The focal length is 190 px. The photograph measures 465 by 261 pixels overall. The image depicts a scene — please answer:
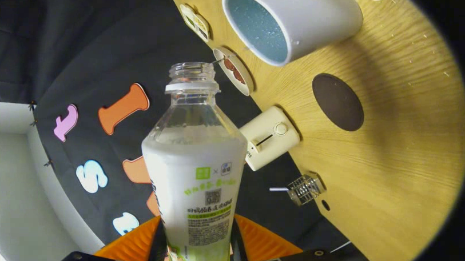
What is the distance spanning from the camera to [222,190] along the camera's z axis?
0.089 metres

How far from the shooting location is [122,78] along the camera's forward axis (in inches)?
28.34

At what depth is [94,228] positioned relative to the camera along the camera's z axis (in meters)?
0.790

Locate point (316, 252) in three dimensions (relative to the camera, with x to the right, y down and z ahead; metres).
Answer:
(0.047, 0.068, 0.068)

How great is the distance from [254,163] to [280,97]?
17.6cm

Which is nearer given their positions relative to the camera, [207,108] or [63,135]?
[207,108]

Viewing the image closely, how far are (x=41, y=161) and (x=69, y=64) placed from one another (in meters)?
1.009

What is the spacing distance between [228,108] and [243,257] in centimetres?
63.5

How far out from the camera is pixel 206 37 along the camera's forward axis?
0.490 metres

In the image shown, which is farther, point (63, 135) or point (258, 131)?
point (63, 135)

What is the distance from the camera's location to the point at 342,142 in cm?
27.2

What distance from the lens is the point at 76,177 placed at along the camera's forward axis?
0.773 m

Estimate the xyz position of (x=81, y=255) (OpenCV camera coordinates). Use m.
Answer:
(-0.069, 0.071, 0.047)

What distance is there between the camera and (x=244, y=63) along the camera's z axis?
0.436 meters

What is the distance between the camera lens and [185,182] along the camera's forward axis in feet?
0.266

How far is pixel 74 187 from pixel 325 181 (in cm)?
126.6

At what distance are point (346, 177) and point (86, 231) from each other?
1.584m

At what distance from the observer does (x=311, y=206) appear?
27.17 inches

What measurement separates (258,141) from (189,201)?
0.313 metres

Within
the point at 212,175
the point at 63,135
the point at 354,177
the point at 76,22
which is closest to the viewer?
the point at 212,175

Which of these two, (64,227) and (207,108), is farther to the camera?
(64,227)

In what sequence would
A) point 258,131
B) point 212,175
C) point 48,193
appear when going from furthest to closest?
point 48,193
point 258,131
point 212,175

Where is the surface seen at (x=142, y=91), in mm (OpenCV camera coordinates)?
(-372, -195, 713)
